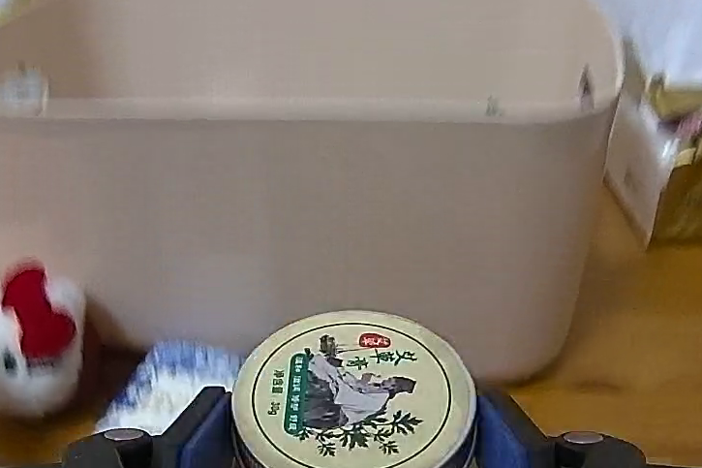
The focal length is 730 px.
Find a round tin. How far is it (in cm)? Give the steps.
Pixel: (353, 408)
Opposite edges: (233, 421), (473, 421)
Apparent size = 473 - 233 = 240 px
Real size: about 4.4 cm
Depth = focal length * real size / apparent size = 730 * 4.4 / 240 = 13.4 cm
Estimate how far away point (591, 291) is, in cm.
31.8
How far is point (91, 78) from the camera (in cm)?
40.9
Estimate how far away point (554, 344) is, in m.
0.26
